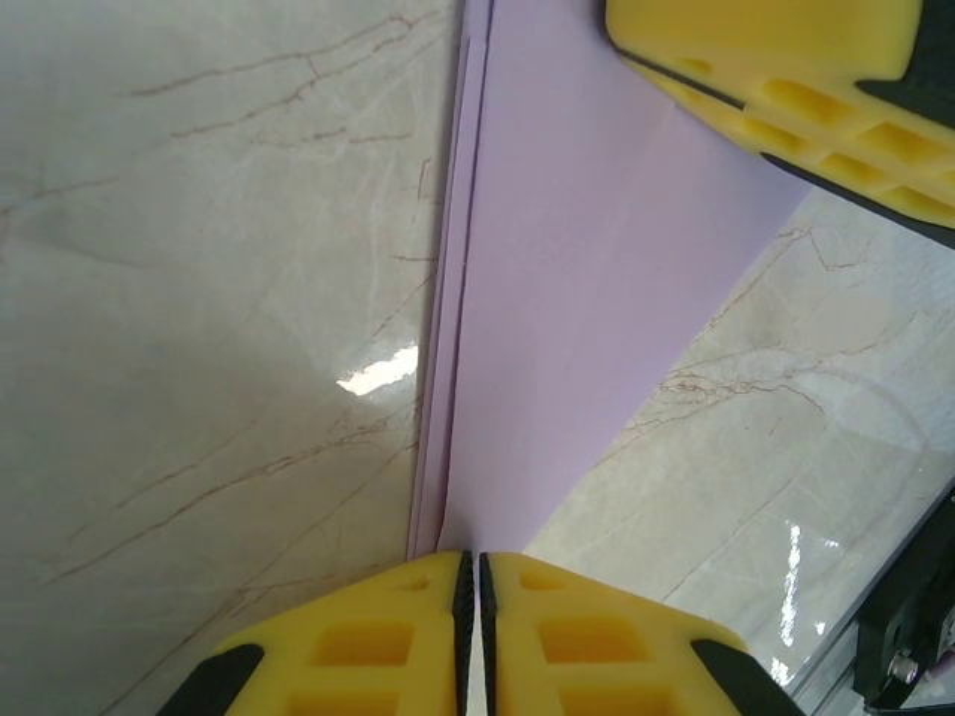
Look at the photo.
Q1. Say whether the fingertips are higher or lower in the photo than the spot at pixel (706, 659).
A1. higher

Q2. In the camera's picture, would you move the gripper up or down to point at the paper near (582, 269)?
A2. up

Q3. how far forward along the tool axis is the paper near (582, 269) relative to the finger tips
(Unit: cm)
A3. about 2.2 centimetres

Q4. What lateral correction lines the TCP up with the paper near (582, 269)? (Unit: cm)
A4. 1.7 centimetres right

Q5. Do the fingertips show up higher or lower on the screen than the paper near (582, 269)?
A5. lower

